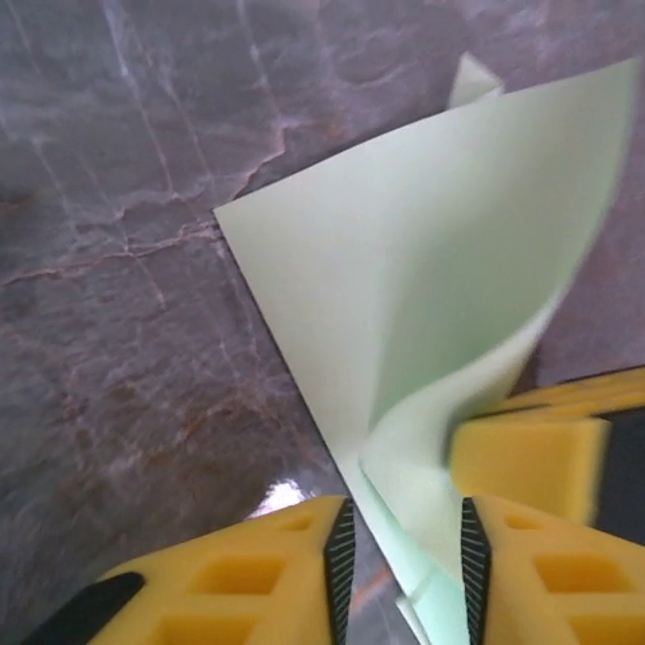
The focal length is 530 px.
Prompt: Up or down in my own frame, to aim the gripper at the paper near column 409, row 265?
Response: up

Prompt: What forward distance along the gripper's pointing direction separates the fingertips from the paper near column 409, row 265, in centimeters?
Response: 4.0 centimeters

